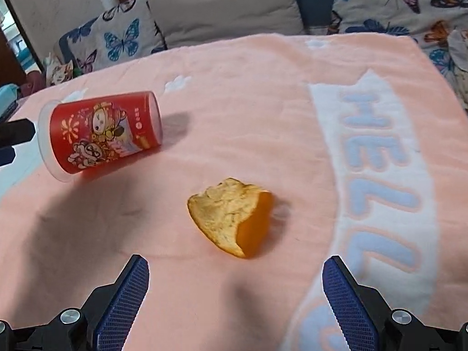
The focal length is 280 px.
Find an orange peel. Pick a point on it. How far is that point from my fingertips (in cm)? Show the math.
Where the fingertips would meet: at (237, 263), depth ≈ 12.9 cm
Orange peel: at (231, 216), depth ≈ 16.8 cm
Ahead = object depth - fingertip depth = 16.8 - 12.9 = 3.9 cm
Right of the fingertips ≈ -0.4 cm
Down from the fingertips ≈ -1.8 cm
Distance = √(ahead² + right² + down²) = √(3.9² + (-0.4)² + (-1.8)²) = 4.3 cm
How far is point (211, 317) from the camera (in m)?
0.154
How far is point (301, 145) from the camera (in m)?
0.230
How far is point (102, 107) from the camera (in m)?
0.233
